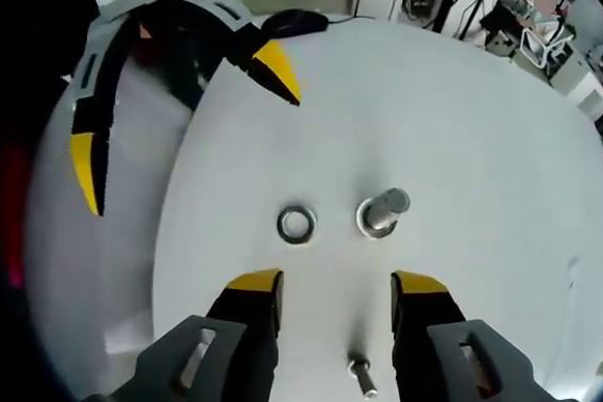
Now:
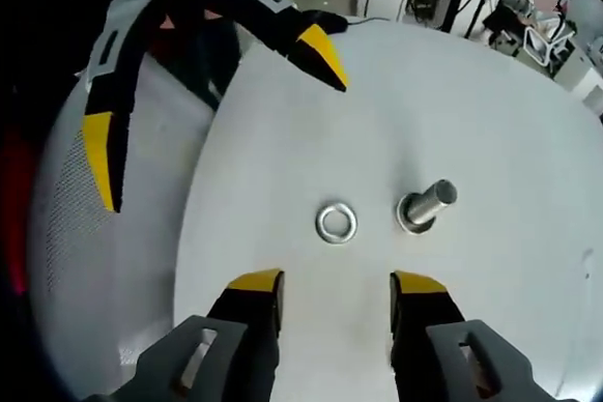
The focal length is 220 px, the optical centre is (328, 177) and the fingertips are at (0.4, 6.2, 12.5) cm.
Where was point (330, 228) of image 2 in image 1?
[291, 230]
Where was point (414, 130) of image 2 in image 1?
[383, 133]
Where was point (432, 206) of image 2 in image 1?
[384, 214]
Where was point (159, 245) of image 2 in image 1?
[139, 241]
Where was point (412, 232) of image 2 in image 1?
[373, 237]
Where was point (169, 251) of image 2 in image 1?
[148, 245]
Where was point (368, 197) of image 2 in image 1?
[329, 201]
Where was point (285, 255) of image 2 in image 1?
[249, 255]
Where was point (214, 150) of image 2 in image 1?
[190, 152]
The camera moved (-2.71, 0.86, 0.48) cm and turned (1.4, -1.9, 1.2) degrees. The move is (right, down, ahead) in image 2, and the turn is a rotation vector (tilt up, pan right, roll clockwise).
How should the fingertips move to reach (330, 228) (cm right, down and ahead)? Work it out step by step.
Same point in image 1: (291, 230)
Lens distortion: small
Without the rotation = (291, 230) rotated by (-1.4, 1.9, -1.2) degrees = (299, 236)
Shift in x = 299 − 330 = -31 px
Pixels from centre = 299 − 328 = -29 px
Depth = (focal length × move right − pixels from centre × move ahead) / shift = (220 × (-2.71) − (-29) × 0.48) / (-31) = (-596.2 − (-13.92)) / (-31) = -582.28 / (-31) = 18.8 cm
Right of the camera = (x − centre x) × depth / focal length = (330 − 328) × 18.8 / 220 = 0.2 cm
Down from the camera = (y − centre y) × depth / focal length = (228 − 177) × 18.8 / 220 = 4.4 cm
From the fingertips = (right, down, depth) − fingertips = (0.2, 4.4, 18.8) − (0.4, 6.2, 12.5) = (-0.2, -1.8, 6.3) cm
Would the fingertips close on that exact spot? no
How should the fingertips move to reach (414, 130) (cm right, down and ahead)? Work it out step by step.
Same point in image 1: (383, 133)
Lens distortion: too large to triangulate
Estimated depth ≈ 22.6 cm
Right of the camera ≈ 9.6 cm
Down from the camera ≈ -5.2 cm
From the fingertips = (right, down, depth) − fingertips = (9.6, -5.2, 22.6) − (0.4, 6.2, 12.5) = (9.2, -11.4, 10.1) cm
Would the fingertips close on that exact spot? no
